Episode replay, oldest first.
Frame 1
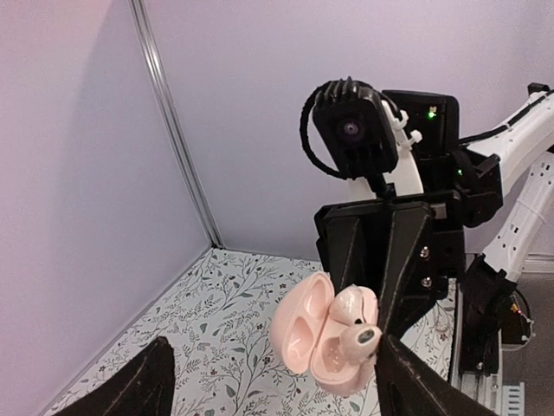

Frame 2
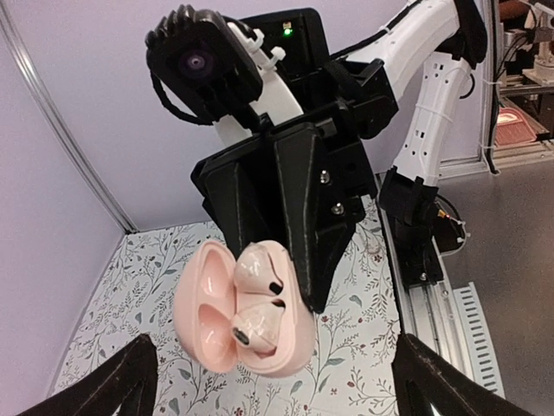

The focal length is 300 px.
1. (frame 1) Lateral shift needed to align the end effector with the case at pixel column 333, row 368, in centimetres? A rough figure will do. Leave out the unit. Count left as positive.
-2
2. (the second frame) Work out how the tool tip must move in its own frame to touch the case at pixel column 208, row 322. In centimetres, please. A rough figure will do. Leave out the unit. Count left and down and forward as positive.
(2, -2, 0)
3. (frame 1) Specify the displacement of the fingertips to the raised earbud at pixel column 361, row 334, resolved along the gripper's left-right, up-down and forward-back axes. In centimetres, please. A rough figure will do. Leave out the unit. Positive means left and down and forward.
(-3, 0, 1)
